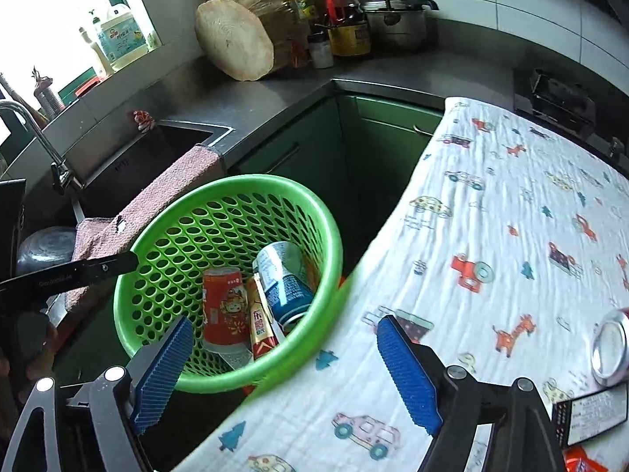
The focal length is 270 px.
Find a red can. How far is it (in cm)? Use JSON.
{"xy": [226, 323], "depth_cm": 36.7}
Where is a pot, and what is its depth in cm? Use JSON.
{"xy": [395, 29], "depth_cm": 57.3}
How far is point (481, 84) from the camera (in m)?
0.431
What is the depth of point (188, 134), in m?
0.615
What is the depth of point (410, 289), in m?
0.211
